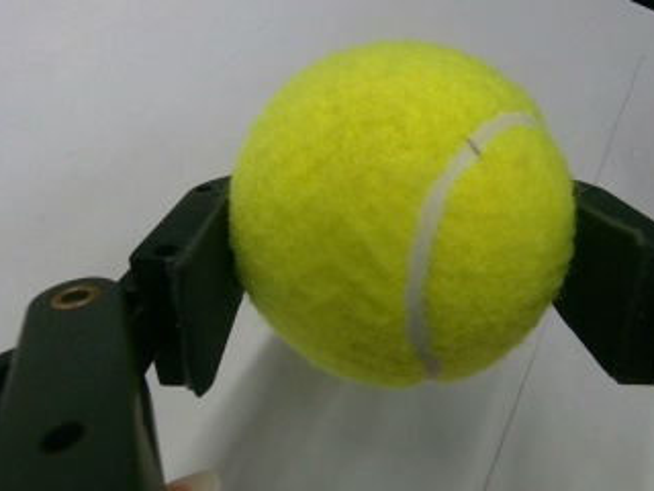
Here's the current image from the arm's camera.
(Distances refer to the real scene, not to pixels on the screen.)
**So how far is the point at x=72, y=119 from the point at x=626, y=412?**
Roughly 22.3 centimeters

**Estimate how far from the lens the point at x=534, y=72 is.**
Roughly 22.7 centimeters

**i need the depth for the point at x=72, y=119**
Roughly 17.6 centimeters

**the point at x=626, y=412 further than 8 centimeters from cam**
Yes

**Need the farther of the point at x=434, y=105 and the point at x=626, y=187 from the camera.**
The point at x=626, y=187

**What's the distance from my viewpoint to the point at x=33, y=320?**
Roughly 7.1 centimeters

**the depth at the point at x=479, y=373?**
Roughly 13.8 centimeters

